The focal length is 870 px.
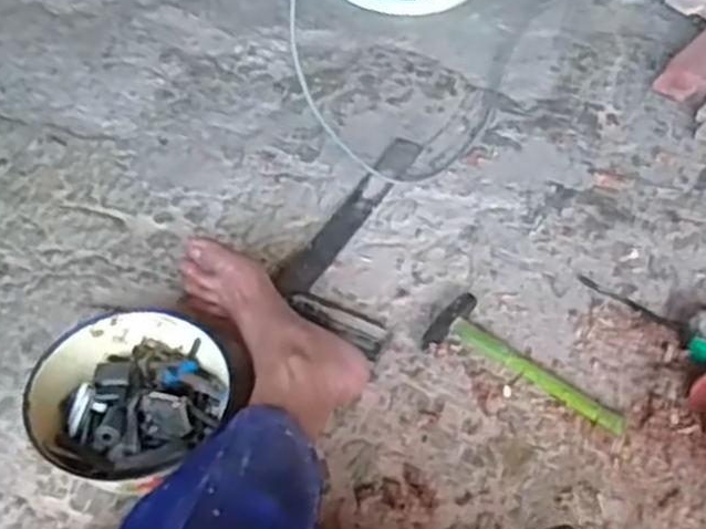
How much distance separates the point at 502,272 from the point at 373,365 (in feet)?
0.687

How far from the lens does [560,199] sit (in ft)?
3.689

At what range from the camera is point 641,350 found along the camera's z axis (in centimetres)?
94.6

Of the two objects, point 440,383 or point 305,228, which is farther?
point 305,228

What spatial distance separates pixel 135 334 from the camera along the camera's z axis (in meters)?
0.894

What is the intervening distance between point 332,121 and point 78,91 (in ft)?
1.259

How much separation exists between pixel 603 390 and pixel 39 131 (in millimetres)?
835

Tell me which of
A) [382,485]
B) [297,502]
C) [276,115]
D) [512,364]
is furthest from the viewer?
[276,115]

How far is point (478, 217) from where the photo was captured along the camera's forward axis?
1.105 meters

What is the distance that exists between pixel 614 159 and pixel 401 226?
0.333m

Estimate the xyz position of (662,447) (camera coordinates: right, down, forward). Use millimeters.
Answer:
(317, 187, 863)

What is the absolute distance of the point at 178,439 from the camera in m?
0.830

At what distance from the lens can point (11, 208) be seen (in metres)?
1.127

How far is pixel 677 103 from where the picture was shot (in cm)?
128.1

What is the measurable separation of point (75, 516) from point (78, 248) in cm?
36.4

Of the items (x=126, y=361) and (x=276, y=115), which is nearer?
(x=126, y=361)

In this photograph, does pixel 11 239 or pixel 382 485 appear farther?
pixel 11 239

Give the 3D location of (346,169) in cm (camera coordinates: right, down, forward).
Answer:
(-0.4, -12.5, 116.9)

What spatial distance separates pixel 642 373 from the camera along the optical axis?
921mm

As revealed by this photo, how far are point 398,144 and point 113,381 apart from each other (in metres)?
0.536

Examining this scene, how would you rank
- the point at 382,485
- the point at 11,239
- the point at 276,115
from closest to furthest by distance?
the point at 382,485 < the point at 11,239 < the point at 276,115

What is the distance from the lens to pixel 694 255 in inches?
41.34

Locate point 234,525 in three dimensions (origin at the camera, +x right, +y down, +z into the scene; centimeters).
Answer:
(-8.8, 19.7, 66.1)
